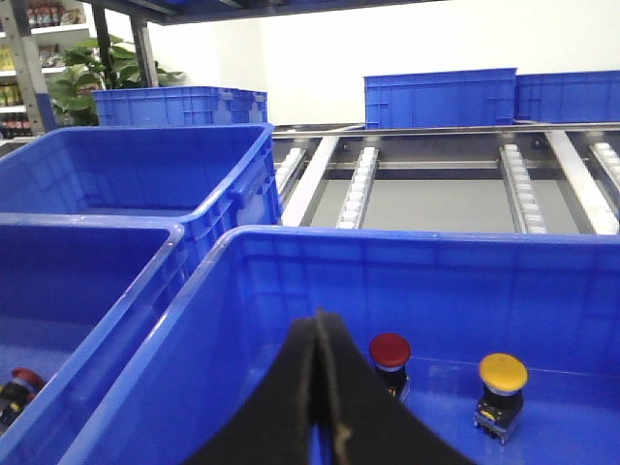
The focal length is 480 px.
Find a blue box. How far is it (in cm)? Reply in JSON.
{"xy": [457, 97], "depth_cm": 142.3}
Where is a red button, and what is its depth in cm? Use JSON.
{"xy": [390, 351], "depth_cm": 44.8}
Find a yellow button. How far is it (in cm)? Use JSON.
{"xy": [502, 370], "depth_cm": 41.5}
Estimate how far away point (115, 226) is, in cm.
53.2
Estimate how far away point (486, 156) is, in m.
1.086
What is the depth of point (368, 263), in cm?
47.9
